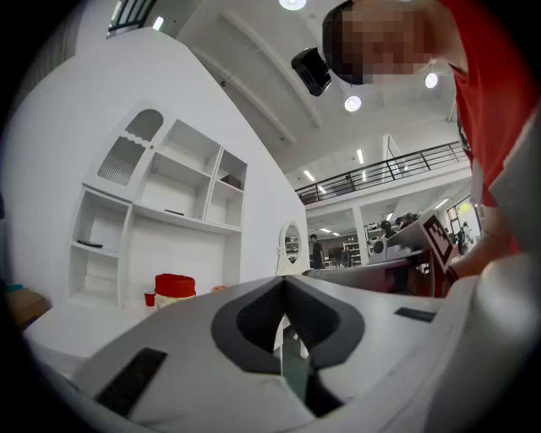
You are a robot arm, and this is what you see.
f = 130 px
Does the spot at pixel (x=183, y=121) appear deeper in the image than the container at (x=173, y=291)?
Yes.

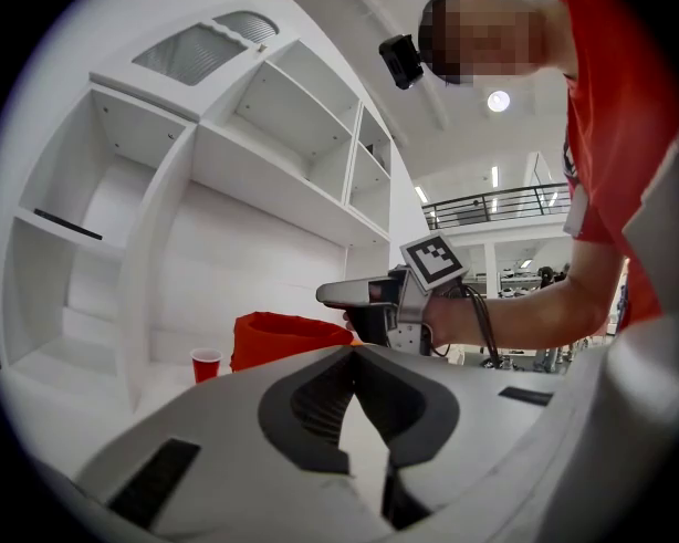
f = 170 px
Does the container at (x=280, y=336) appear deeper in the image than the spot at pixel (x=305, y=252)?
No.

